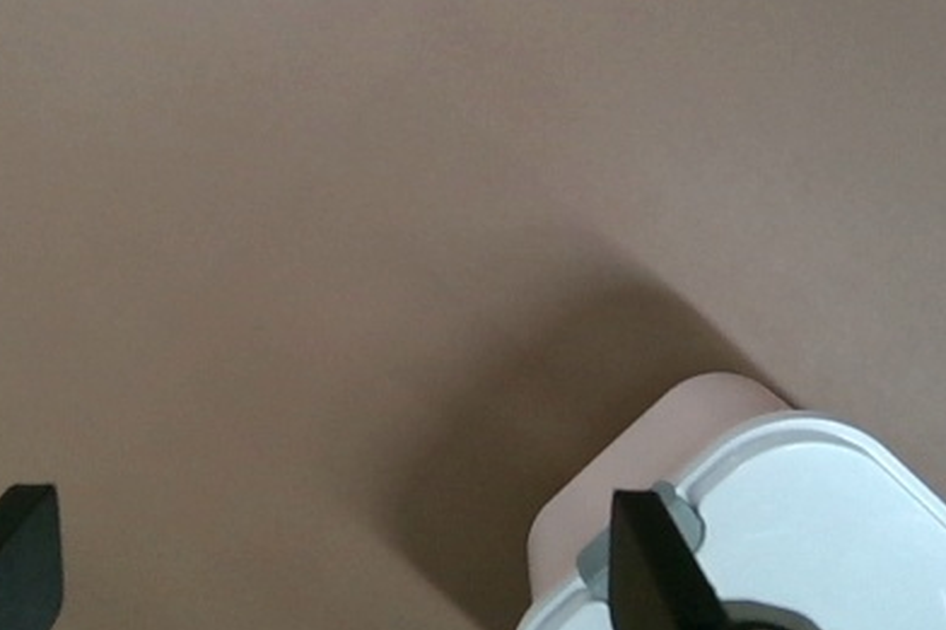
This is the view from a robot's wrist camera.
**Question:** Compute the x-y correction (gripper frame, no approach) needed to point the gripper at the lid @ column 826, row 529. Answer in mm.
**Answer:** The in-plane displacement from the gripper axis to the lid @ column 826, row 529 amounts to 228 millimeters to the right and 133 millimeters down.

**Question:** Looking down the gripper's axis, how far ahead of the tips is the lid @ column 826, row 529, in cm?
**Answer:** The along-axis distance from the fingertips to the lid @ column 826, row 529 works out to 29.7 centimeters.

